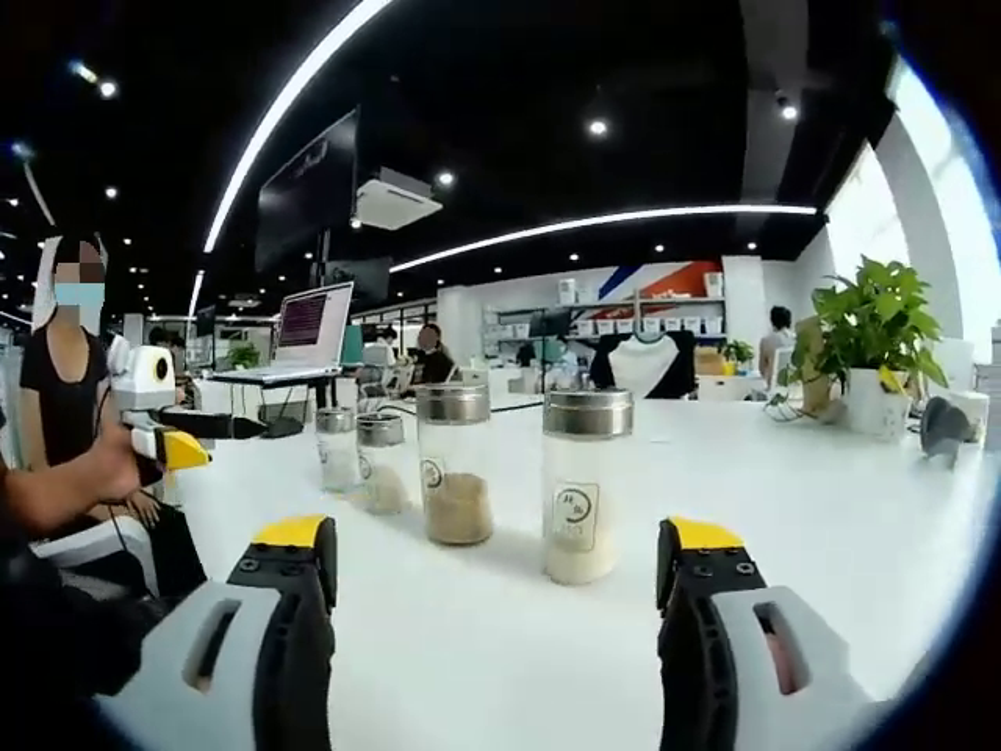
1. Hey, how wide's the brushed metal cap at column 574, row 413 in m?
0.023
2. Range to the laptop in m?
0.845
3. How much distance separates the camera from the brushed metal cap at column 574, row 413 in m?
0.166
